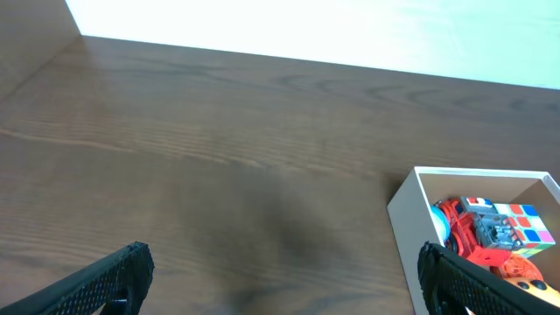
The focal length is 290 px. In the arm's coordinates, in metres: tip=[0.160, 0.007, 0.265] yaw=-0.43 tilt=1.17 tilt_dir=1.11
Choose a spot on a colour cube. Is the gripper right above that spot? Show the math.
Colour cube: at (535, 236)
Spot straight below the gripper: below the image
Offset right in the image ≈ 0.328 m
Offset up in the image ≈ 0.119 m
Image right, in the arm's axes = (cos(yaw), sin(yaw)) = (cos(-0.43), sin(-0.43)) = (0.909, -0.417)
Image up, in the arm's axes = (-sin(yaw), cos(yaw)) = (0.417, 0.909)
Move = offset right × image right + offset up × image up = 0.328 × (0.909, -0.417) + 0.119 × (0.417, 0.909) = (0.348, -0.029) m
Target = tip + move = (0.160, 0.007) + (0.348, -0.029) = (0.508, -0.022) m
Distance to move = √(0.348² + (-0.029)²) = 0.349 m
Lined up (within 0.02 m)? 0.349 ≥ 0.02, so no
